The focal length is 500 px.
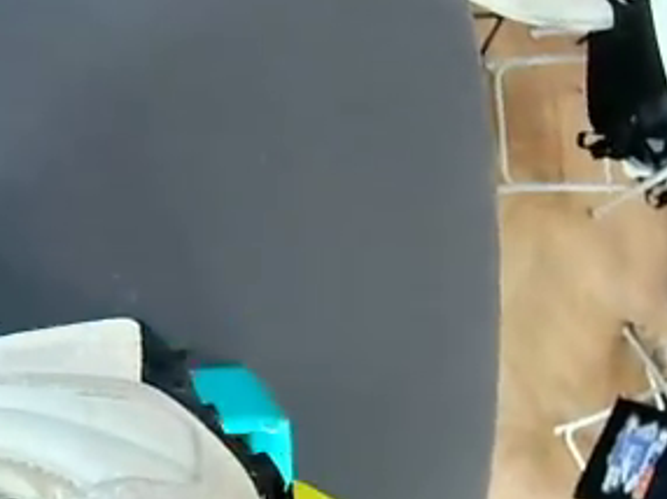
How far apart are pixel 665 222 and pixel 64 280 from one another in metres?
1.966

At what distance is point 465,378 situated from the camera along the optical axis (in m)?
0.427

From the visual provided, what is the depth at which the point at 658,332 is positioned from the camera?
1.555 metres

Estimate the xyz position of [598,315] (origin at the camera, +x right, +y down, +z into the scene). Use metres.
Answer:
(0.881, 0.194, 1.452)

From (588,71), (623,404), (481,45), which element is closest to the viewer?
(588,71)

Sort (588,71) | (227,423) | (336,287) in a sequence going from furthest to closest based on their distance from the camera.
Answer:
(588,71), (336,287), (227,423)

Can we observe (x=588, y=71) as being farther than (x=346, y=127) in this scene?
Yes

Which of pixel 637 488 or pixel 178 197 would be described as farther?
pixel 637 488

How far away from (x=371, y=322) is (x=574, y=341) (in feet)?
4.186

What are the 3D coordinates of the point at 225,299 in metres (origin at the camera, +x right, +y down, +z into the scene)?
(-0.082, 0.038, 0.367)

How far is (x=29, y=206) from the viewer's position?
326mm

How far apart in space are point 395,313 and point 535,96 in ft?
4.236

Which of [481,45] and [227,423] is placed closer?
[227,423]

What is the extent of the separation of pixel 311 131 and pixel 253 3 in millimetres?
128

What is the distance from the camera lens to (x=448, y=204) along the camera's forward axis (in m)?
0.429

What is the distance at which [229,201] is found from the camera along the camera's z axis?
373 millimetres

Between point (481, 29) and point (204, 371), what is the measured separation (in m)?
1.354

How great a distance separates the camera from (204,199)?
14.45 inches

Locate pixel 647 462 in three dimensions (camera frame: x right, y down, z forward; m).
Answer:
(0.833, 0.508, 0.996)

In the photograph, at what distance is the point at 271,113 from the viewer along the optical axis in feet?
1.268

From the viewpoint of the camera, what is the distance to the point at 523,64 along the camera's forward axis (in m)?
1.307

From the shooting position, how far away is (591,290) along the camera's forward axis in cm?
144.6

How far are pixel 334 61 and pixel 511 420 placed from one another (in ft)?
4.139
